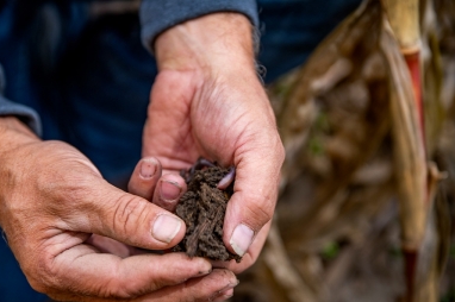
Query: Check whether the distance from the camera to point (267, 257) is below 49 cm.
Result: no
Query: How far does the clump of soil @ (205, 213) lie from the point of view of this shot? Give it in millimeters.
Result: about 512 mm
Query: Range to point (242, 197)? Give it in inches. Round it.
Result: about 19 in
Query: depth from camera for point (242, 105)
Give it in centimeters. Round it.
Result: about 53 cm
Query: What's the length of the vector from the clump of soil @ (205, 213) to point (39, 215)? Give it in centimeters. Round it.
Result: about 11 cm
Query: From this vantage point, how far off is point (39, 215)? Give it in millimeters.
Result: about 511 mm
